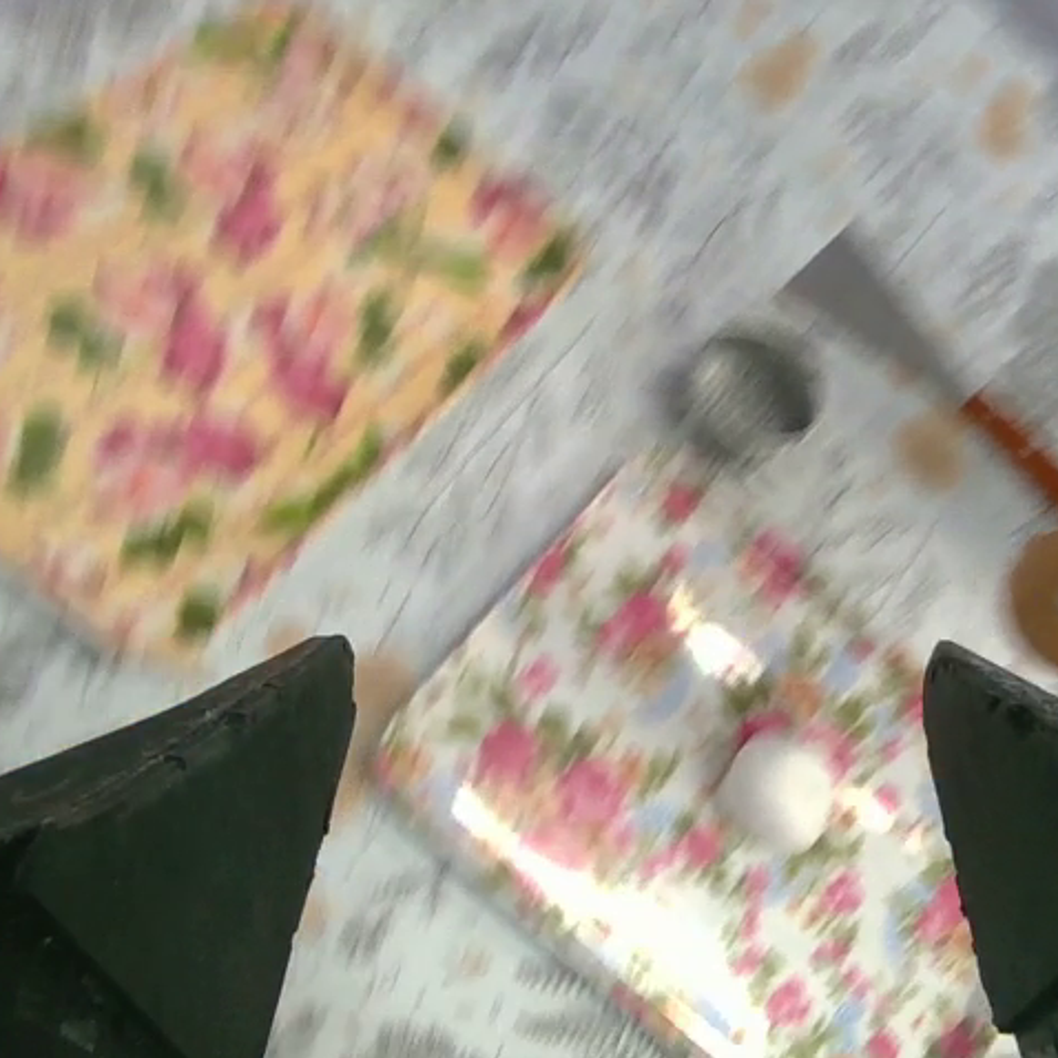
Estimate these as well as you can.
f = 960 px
If a camera held a short fixed distance away must tile images to capture a whole object, which of the floral tray at x=133, y=341 or the dough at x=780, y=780 would need more tiles?
Answer:
The floral tray.
For someone facing the lens head-on, which arm, right or left, could reach the floral tray at x=133, y=341 without crossing their body?
Answer:
Right.
Measured horizontally, which side edge of the photo is a longer distance from the dough: right or left?
Answer:
Left.
Which way should the dough slide to reach the farther side edge of the photo, right or left?
Answer:
Left.
If a camera's view just spans the dough, would the floral tray at x=133, y=341 at that same distance fit inside it too?
Answer:
No.
